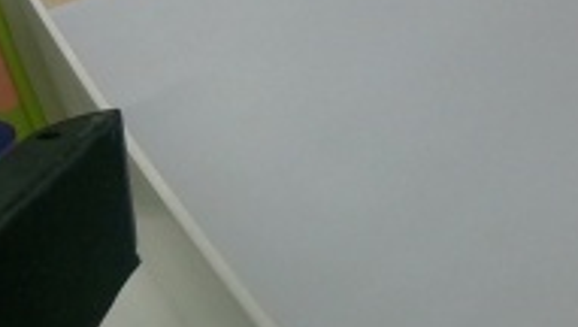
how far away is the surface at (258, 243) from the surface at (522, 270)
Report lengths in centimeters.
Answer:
10 centimeters.
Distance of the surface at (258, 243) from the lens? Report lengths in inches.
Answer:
11 inches.
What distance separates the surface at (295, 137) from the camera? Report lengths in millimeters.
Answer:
316 millimeters.
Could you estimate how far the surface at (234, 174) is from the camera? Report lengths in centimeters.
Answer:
30 centimeters.
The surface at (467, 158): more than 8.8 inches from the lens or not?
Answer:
Yes.
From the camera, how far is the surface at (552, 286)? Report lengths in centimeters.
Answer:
24 centimeters.
